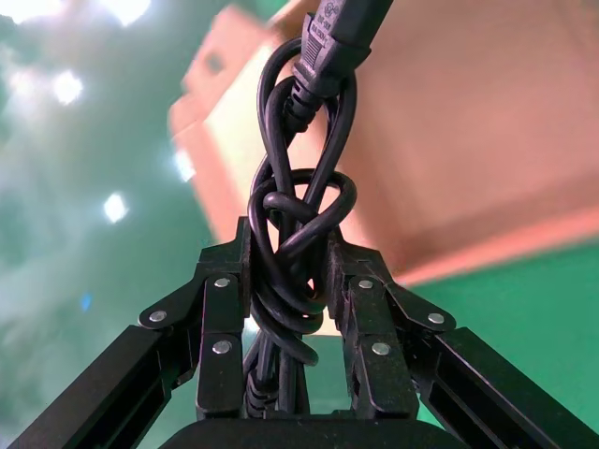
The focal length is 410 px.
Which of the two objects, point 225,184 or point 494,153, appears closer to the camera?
point 494,153

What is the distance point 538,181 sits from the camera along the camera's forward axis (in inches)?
12.37

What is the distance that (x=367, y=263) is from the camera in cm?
14.3

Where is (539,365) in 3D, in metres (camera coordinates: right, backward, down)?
(0.195, -0.348, 0.116)

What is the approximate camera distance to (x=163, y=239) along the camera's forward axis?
60.1 centimetres

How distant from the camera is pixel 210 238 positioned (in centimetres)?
54.2

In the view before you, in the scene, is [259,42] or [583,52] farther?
[259,42]

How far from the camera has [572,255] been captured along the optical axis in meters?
0.32

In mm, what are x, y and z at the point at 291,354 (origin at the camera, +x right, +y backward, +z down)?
(-3, -153, 49)

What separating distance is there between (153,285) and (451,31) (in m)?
0.54

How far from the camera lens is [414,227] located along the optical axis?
37.3 centimetres

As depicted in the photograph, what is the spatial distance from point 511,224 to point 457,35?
0.496 feet

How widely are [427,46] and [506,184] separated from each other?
0.12 m

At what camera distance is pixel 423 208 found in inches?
14.37

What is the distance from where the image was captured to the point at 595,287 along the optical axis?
313 millimetres

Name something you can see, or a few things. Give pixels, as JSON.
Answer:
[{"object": "chunky plug", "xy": [341, 37]}, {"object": "power cord", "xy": [300, 235]}]

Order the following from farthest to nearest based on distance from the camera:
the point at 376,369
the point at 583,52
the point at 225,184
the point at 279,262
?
1. the point at 225,184
2. the point at 583,52
3. the point at 279,262
4. the point at 376,369

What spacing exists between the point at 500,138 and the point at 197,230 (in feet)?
1.25
